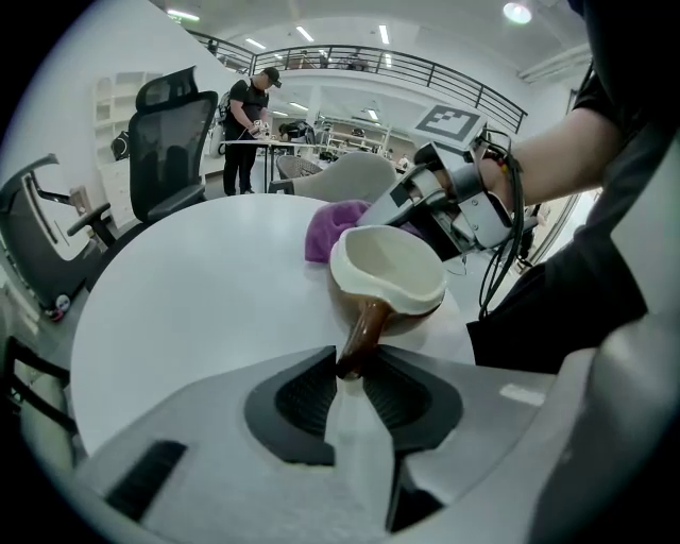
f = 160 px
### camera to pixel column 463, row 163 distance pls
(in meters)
Roughly 0.097 m.

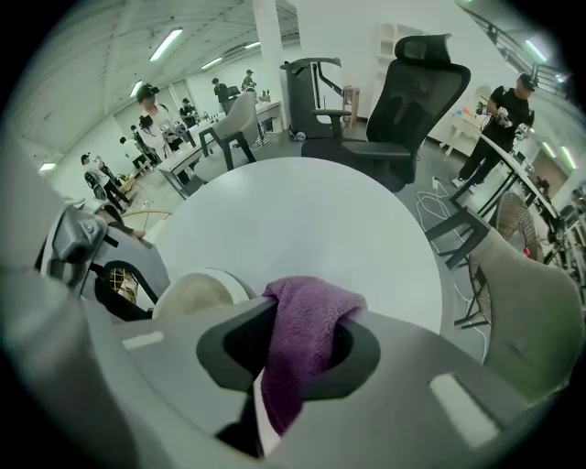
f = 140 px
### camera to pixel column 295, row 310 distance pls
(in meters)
Roughly 0.081 m.

